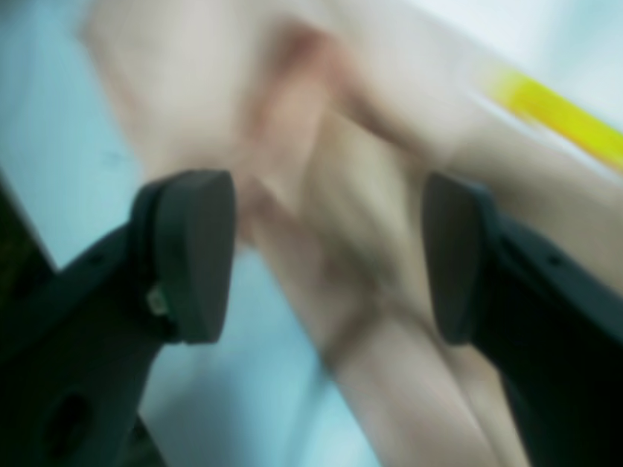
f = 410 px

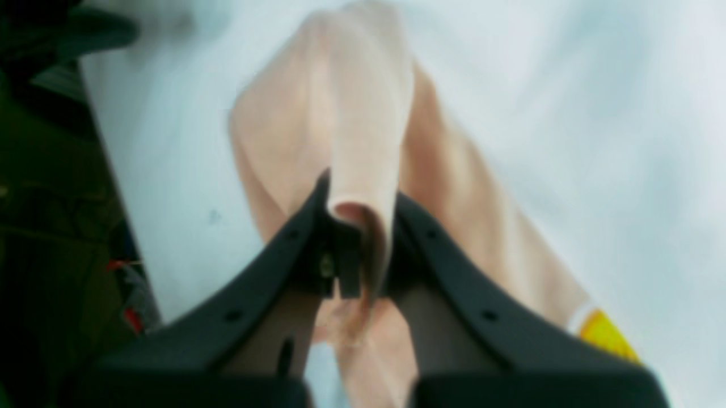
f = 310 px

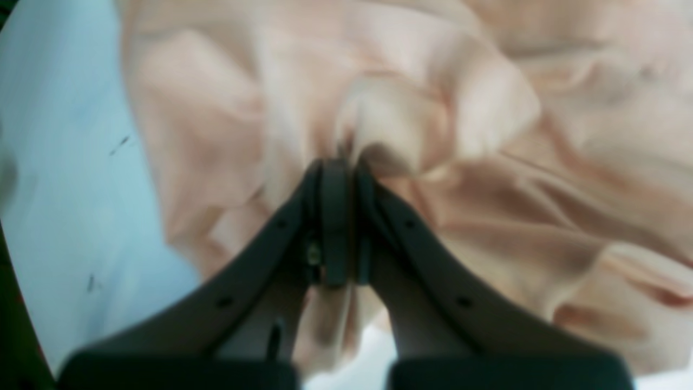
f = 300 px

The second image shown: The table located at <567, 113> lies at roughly 170 mm from the camera.
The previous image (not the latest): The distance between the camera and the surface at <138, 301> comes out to 629 mm.
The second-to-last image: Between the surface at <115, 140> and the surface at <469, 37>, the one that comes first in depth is the surface at <469, 37>.
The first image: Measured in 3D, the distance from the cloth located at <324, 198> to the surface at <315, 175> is 14 mm.
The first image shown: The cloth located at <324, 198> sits 209 mm from the camera.
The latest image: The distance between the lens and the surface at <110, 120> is 269 mm.
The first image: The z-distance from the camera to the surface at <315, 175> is 213 mm.
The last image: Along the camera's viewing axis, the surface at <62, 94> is 288 mm out.
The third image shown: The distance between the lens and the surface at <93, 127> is 275 mm.
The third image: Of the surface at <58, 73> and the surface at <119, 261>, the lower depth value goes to the surface at <119, 261>.
